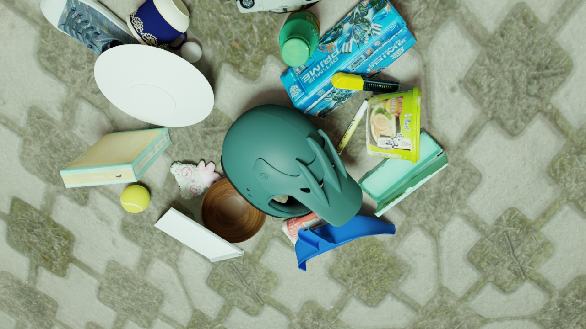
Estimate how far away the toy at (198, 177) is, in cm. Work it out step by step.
Edge pixels: (176, 182), (215, 165)
Real span ≈ 9.6 cm
Span in the image = sqrt((215 - 176)^2 + (182 - 165)^2) = 43 px
Focal length ≈ 420 px
Depth = focal length * real span / span in the image = 420 * 9.6 / 43 = 93.8 cm
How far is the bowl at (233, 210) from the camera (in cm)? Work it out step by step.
Edge pixels: (205, 192), (253, 236)
Real span ≈ 14.8 cm
Span in the image = sqrt((253 - 205)^2 + (236 - 192)^2) = 65 px
Depth = focal length * real span / span in the image = 420 * 14.8 / 65 = 95.6 cm
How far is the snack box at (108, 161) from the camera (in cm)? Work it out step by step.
Edge pixels: (65, 185), (167, 129)
Real span ≈ 23.7 cm
Span in the image = sqrt((167 - 65)^2 + (185 - 129)^2) = 116 px
Depth = focal length * real span / span in the image = 420 * 23.7 / 116 = 85.8 cm
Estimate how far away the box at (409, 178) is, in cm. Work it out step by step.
Edge pixels: (370, 197), (438, 144)
Real span ≈ 18.1 cm
Span in the image = sqrt((438 - 370)^2 + (197 - 144)^2) = 86 px
Depth = focal length * real span / span in the image = 420 * 18.1 / 86 = 88.4 cm
